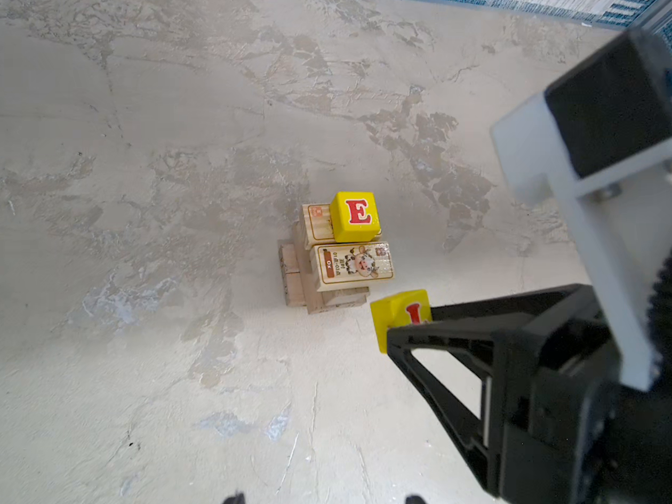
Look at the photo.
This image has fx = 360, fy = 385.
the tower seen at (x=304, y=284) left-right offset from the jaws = Left by 1.5 cm.
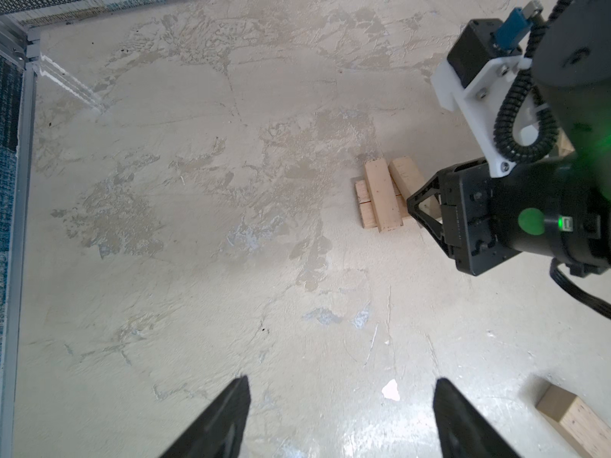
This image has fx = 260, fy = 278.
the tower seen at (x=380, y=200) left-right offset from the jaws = Right by 4.4 cm.
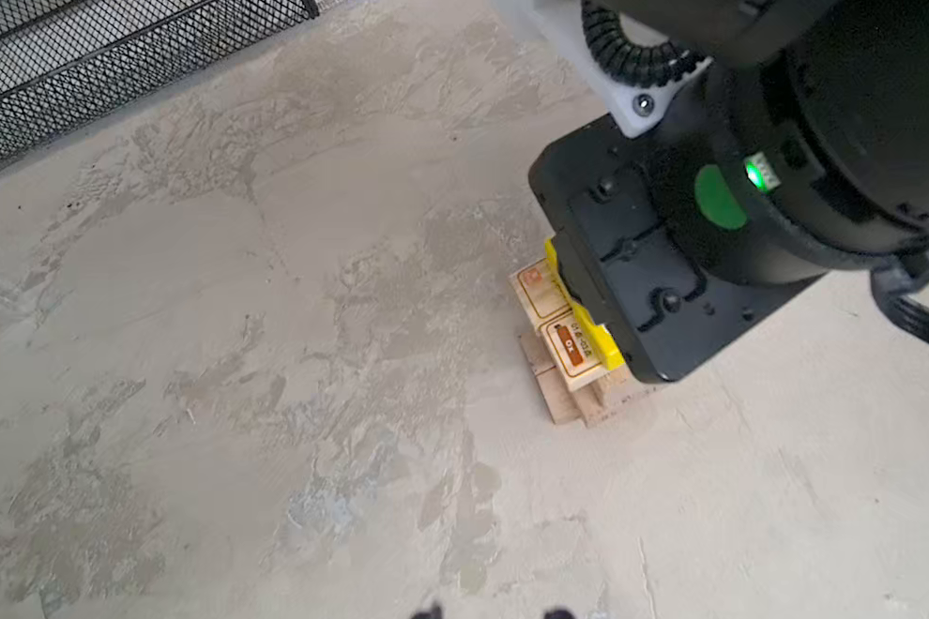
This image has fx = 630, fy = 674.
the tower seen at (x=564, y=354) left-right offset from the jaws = Right by 3.5 cm.
